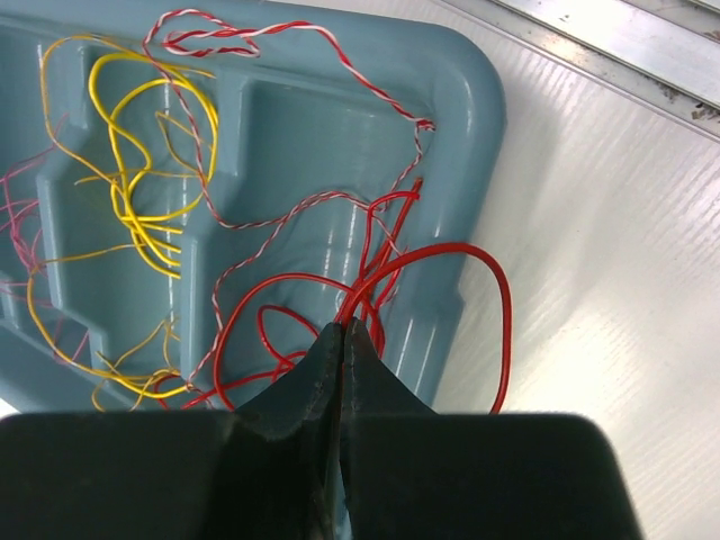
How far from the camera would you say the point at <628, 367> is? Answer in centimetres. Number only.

21.7

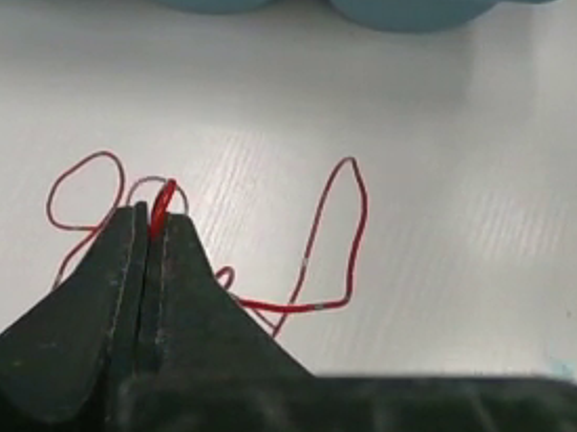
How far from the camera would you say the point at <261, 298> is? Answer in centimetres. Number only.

44.0

